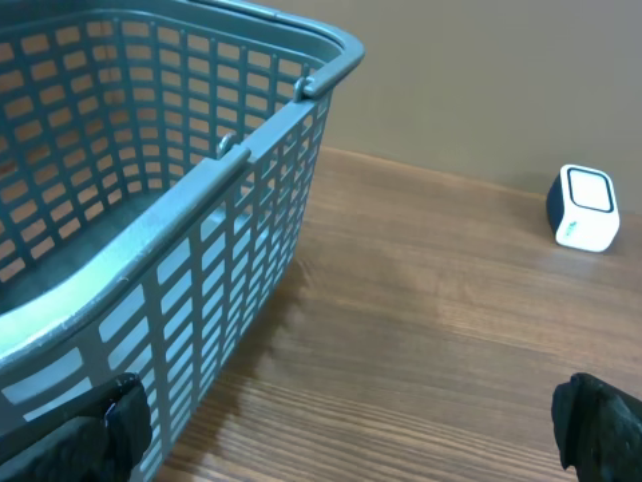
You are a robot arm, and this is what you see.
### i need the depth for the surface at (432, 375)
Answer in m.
The surface at (432, 375) sits about 0.459 m away.

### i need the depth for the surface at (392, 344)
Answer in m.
The surface at (392, 344) sits about 0.485 m away.

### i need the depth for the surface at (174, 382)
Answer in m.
The surface at (174, 382) sits about 0.291 m away.

